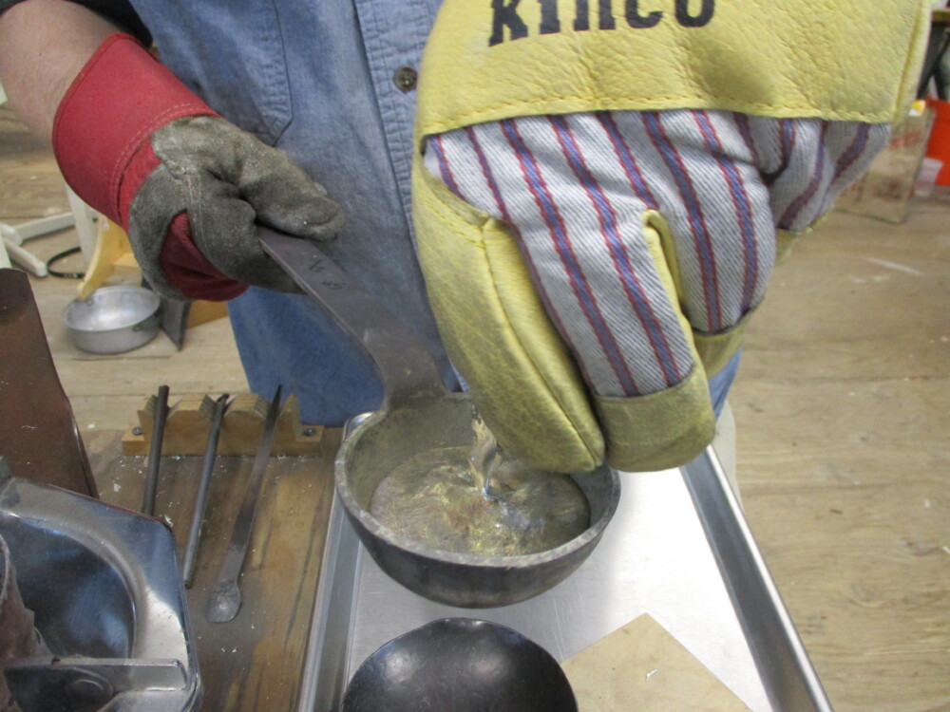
How long is the red glove cuff seen at (127, 152), as best you can tell?
(A) 15.0 cm
(B) 5.5 cm
(C) 24.6 cm
(D) 9.1 cm

A

Next: overall length of the scrap wood piece seen at (232, 427).
(A) 7.6 cm
(B) 13.0 cm

B

Depth-wise, the metal ladle seen at (415, 435) or the scrap wood piece seen at (232, 427): which comes first?
(A) the scrap wood piece
(B) the metal ladle

B

